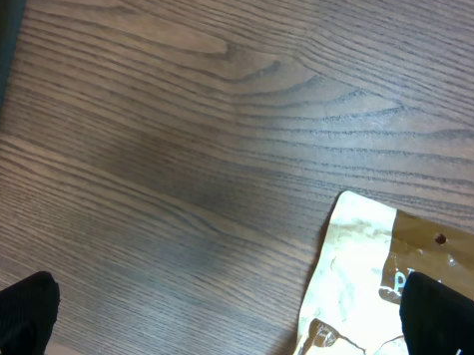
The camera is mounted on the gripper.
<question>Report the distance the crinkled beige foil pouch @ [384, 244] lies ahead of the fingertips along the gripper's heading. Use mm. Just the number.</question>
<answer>127</answer>
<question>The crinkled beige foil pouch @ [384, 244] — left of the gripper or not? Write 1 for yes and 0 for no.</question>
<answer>0</answer>
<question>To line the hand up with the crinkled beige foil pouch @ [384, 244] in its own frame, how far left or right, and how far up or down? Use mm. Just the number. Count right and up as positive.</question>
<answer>[121, -83]</answer>
